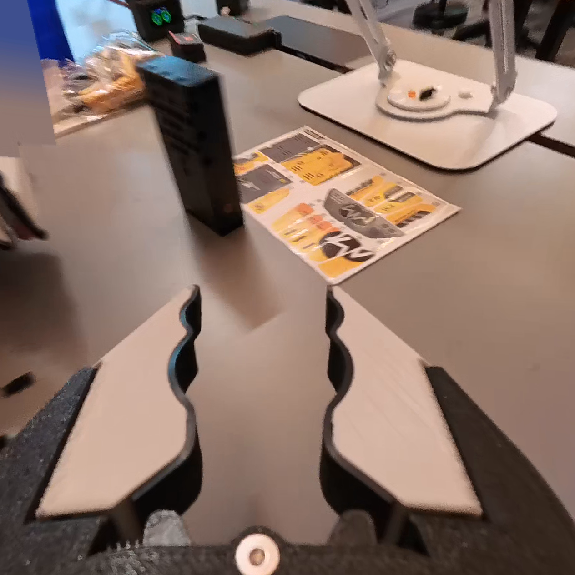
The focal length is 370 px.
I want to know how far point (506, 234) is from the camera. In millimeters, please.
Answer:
approx. 276 millimeters
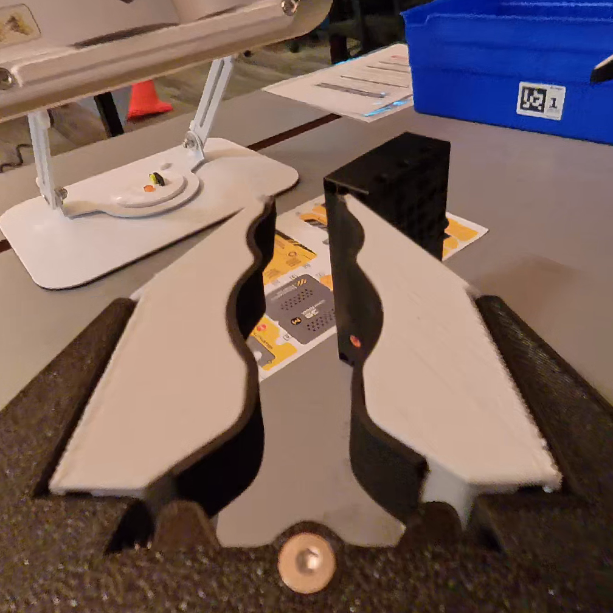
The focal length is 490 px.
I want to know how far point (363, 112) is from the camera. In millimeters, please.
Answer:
approx. 533 millimeters
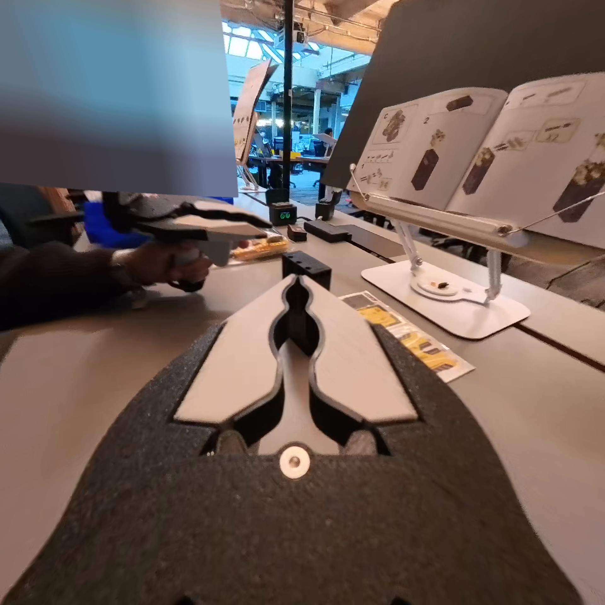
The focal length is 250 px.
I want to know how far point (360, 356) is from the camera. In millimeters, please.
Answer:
approx. 83 millimeters
